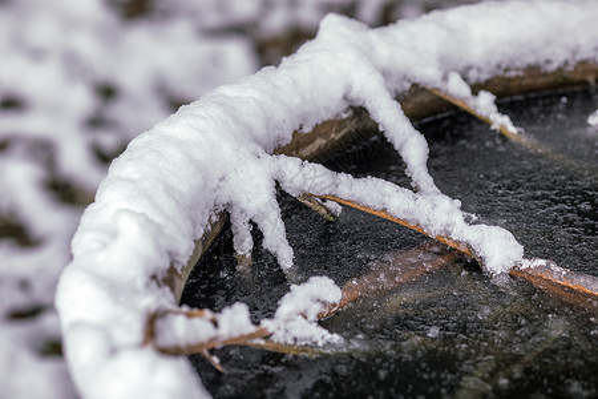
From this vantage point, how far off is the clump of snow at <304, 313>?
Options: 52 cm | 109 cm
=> 52 cm
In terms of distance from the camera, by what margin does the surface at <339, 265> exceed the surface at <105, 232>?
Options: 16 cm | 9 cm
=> 9 cm
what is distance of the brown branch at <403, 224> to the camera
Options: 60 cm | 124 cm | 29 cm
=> 60 cm
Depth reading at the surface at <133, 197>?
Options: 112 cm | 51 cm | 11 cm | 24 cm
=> 51 cm
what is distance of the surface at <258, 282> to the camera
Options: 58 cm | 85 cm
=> 58 cm
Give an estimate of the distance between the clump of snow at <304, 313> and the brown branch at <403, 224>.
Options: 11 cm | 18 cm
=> 11 cm
